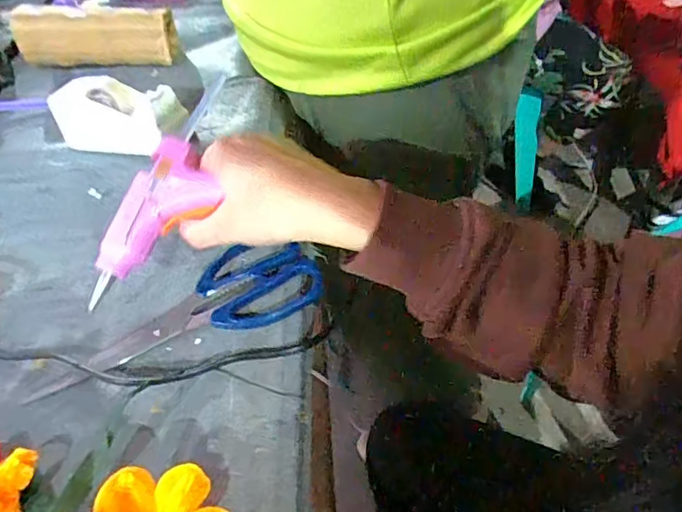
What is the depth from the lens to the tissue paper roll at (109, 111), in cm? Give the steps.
Edge pixels: (47, 106), (188, 116)
True size parallel to the image plane ≈ 11.7 cm
Size in the image = √((188 - 47)² + (116 - 106)²) = 141 px
Focal length ≈ 530 px
Distance = focal length · true size / size in the image = 530 · 11.7 / 141 = 44.0 cm
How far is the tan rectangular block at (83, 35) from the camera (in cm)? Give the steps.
Edge pixels: (12, 35), (177, 35)
True size parallel to the image plane ≈ 16.8 cm
Size in the image = 177 - 12 = 165 px
Distance = focal length · true size / size in the image = 530 · 16.8 / 165 = 54.0 cm
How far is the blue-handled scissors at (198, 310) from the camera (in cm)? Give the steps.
Edge pixels: (29, 396), (318, 301)
True size parallel to the image plane ≈ 20.0 cm
Size in the image = √((318 - 29)² + (396 - 301)²) = 304 px
Distance = focal length · true size / size in the image = 530 · 20.0 / 304 = 34.9 cm
